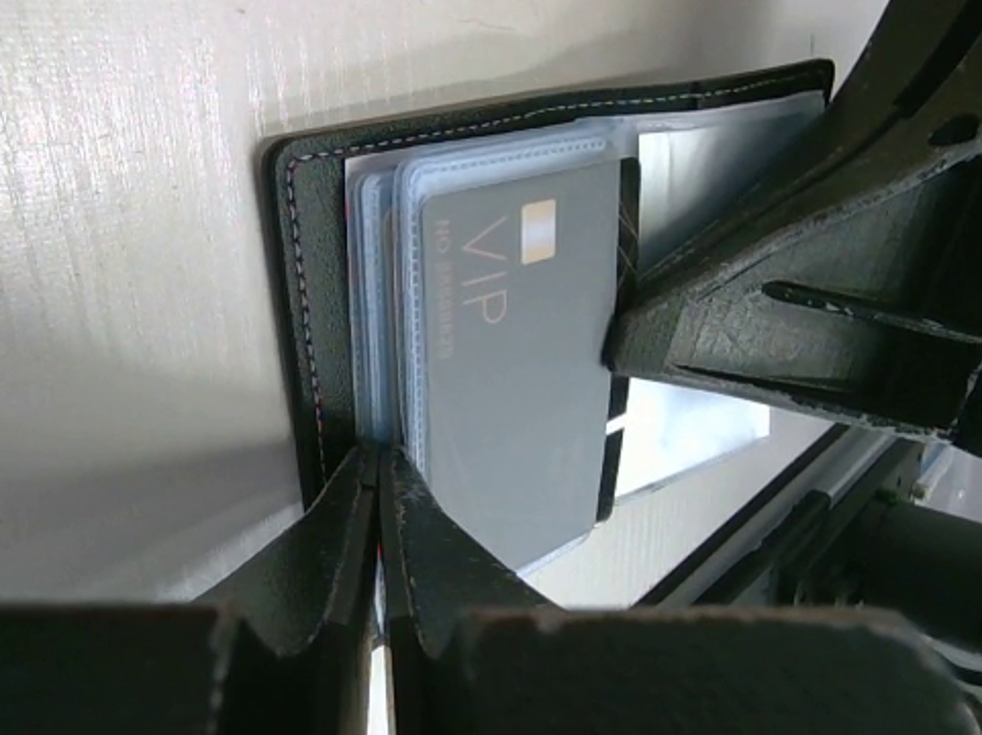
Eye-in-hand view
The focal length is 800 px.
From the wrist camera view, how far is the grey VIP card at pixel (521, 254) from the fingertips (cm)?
4.7
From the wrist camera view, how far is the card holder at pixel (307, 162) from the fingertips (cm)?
5.7
